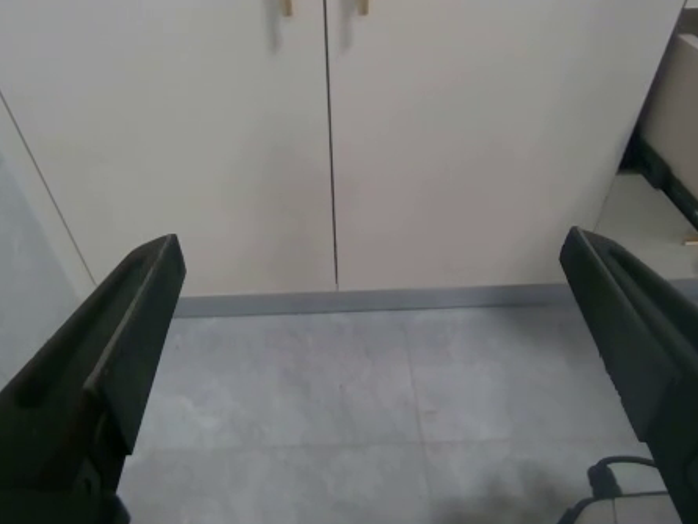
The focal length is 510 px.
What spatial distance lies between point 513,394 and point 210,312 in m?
0.584

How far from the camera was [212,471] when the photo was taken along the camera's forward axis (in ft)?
2.573

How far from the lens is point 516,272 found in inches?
35.53

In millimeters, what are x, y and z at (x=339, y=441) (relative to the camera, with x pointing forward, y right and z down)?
(822, -16, 292)

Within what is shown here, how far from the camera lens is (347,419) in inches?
33.57

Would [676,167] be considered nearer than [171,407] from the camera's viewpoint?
Yes

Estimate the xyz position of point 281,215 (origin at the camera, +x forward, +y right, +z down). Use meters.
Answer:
(0.787, -0.105, -0.071)

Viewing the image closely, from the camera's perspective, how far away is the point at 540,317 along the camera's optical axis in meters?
1.006

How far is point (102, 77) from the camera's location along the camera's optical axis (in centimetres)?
62.0

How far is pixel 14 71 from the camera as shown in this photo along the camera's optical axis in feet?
1.987

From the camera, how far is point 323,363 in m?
0.934

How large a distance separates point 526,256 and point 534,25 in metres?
0.390

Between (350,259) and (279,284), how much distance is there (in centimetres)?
13.4

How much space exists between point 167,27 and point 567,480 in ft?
2.745

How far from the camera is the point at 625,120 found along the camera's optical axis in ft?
2.314

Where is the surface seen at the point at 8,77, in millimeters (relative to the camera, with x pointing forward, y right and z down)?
(609, -416, -225)

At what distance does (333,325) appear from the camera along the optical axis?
0.997m

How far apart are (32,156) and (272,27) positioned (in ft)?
1.239

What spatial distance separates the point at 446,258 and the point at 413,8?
41.2cm

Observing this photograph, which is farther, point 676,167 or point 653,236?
point 653,236

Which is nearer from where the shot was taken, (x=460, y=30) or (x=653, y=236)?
(x=460, y=30)
